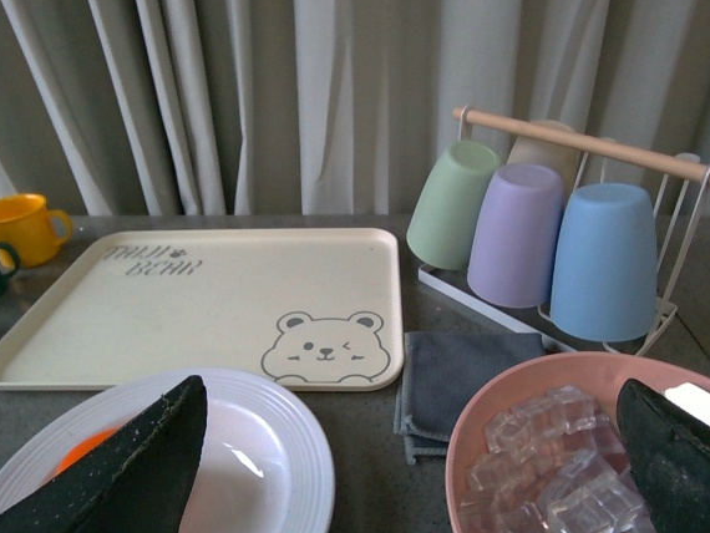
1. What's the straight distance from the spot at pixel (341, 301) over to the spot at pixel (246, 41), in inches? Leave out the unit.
12.4
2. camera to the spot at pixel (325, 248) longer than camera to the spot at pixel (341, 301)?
yes
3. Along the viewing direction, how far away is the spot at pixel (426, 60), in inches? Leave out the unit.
23.5
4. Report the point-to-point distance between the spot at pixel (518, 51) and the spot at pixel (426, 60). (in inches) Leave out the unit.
4.2
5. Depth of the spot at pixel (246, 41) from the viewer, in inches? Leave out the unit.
22.4
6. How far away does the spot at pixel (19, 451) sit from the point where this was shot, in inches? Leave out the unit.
13.3
